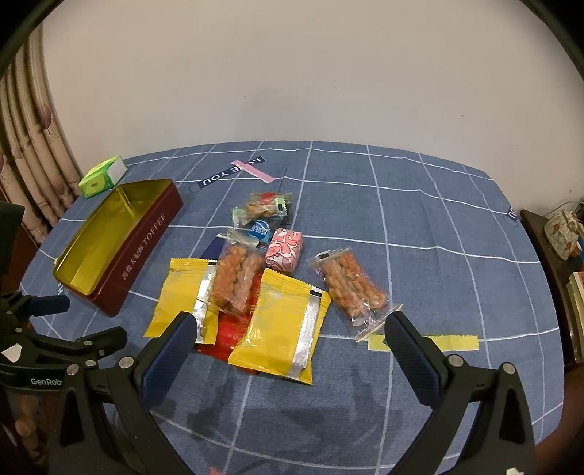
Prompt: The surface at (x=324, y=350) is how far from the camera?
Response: Approximately 19.1 cm.

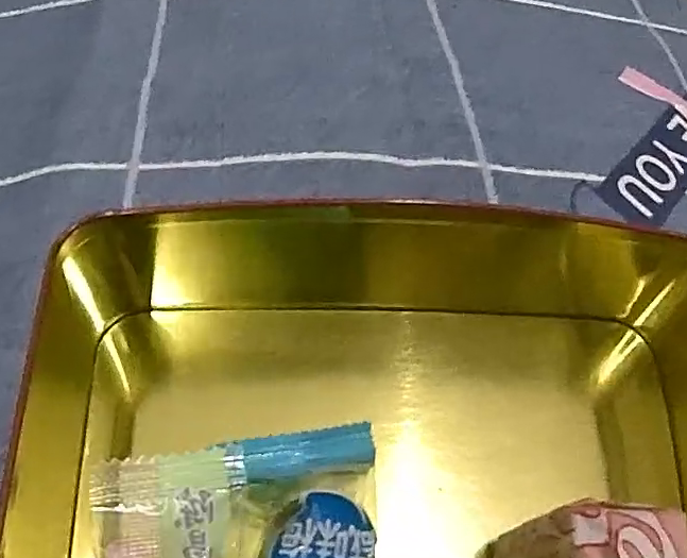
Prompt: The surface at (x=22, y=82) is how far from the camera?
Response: Approximately 25.3 cm.

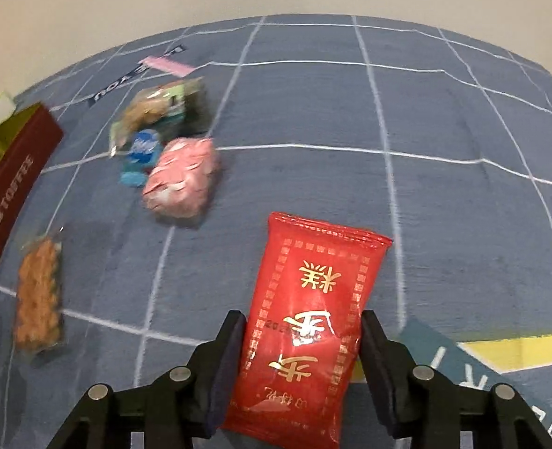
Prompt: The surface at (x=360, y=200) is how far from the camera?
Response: Approximately 15.6 cm.

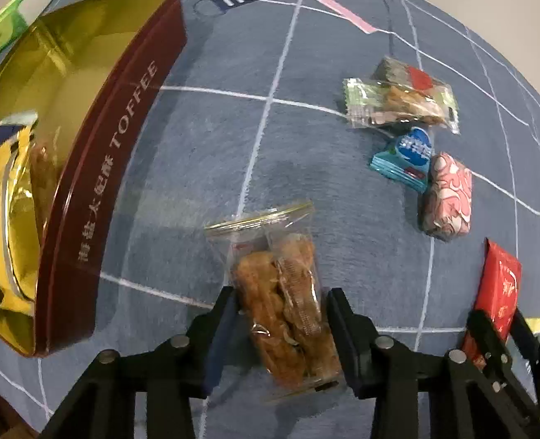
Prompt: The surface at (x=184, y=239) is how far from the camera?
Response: Approximately 12.9 cm.

